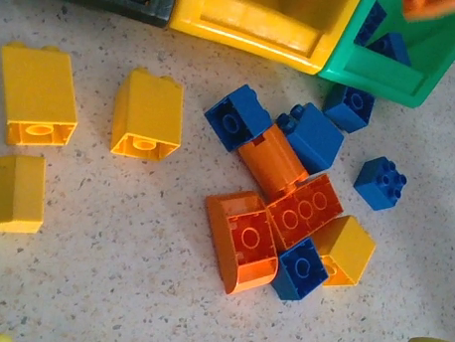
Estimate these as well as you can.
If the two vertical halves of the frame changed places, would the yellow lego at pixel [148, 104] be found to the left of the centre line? No
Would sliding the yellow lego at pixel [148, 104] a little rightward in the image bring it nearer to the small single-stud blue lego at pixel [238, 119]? Yes
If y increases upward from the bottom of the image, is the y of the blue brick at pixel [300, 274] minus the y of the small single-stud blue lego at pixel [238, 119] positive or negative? Negative
